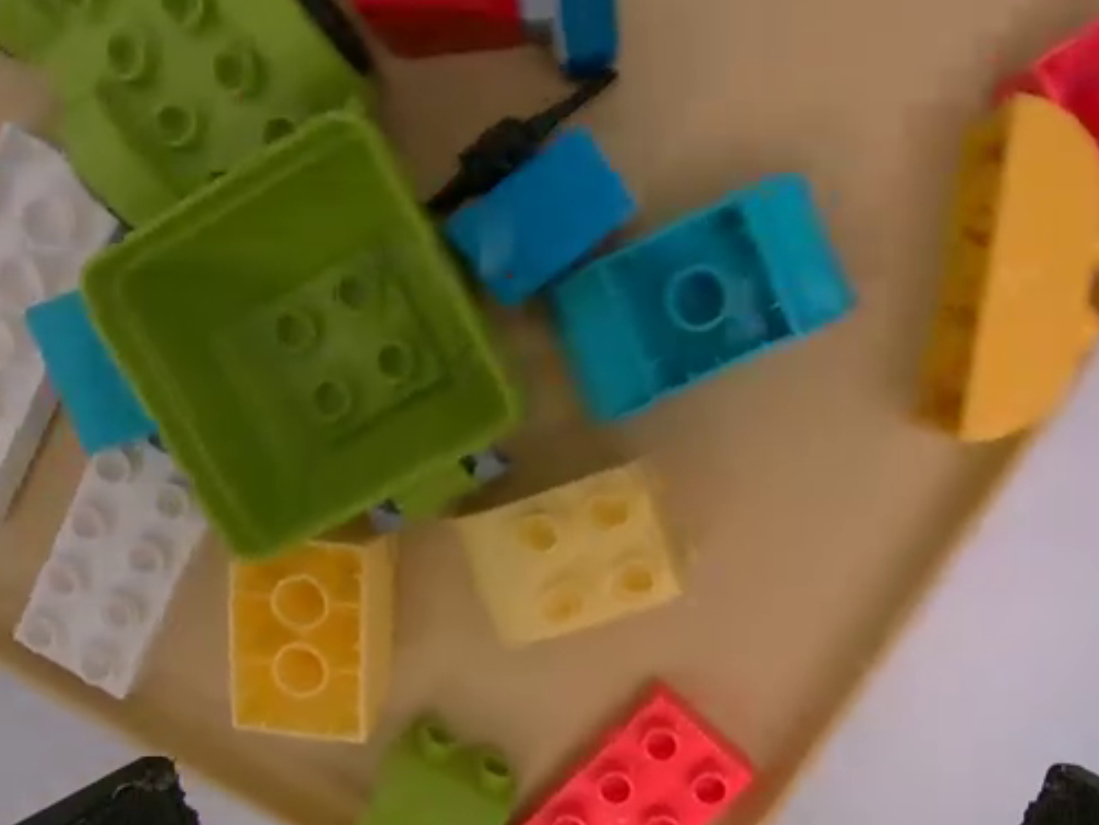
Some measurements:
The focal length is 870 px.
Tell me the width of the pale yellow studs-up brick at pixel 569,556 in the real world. The width of the pale yellow studs-up brick at pixel 569,556 is 3.3 centimetres.
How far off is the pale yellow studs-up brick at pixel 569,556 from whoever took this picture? Looking through the camera, the pale yellow studs-up brick at pixel 569,556 is about 19.1 centimetres away.
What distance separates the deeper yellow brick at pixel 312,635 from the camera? The distance between the lens and the deeper yellow brick at pixel 312,635 is 19.9 centimetres.
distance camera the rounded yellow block In camera coordinates, the rounded yellow block has a depth of 16.2 centimetres.
